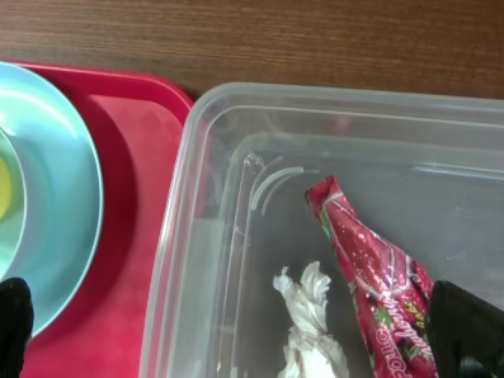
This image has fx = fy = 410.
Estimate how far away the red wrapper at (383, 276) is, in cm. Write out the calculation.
True size ≈ 3.7 cm
Opposite edges: (351, 289), (417, 263)
Size in the image = √((417 - 351)² + (289 - 263)²) = 71 px
Depth = focal length · true size / size in the image = 410 · 3.7 / 71 = 21.4 cm
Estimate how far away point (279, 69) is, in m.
0.258
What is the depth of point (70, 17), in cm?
28.5
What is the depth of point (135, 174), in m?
0.258
